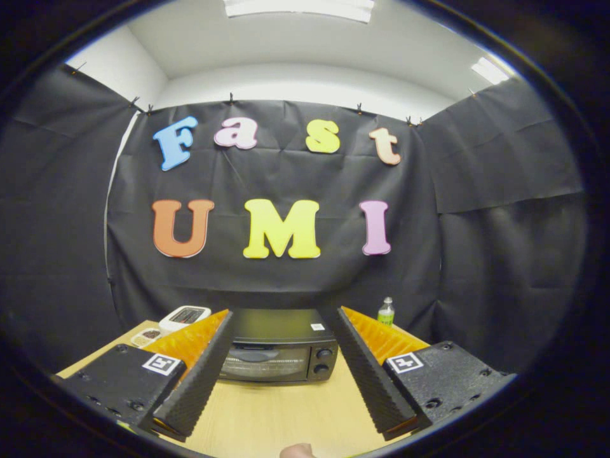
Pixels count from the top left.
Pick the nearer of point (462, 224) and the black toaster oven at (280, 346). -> The closer one is the black toaster oven at (280, 346).
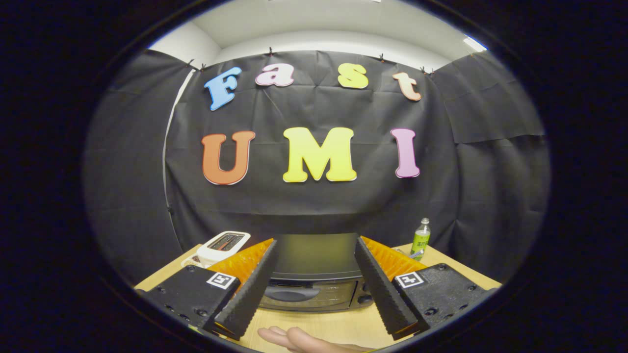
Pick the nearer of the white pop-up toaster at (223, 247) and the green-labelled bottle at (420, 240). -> The closer one is the white pop-up toaster.
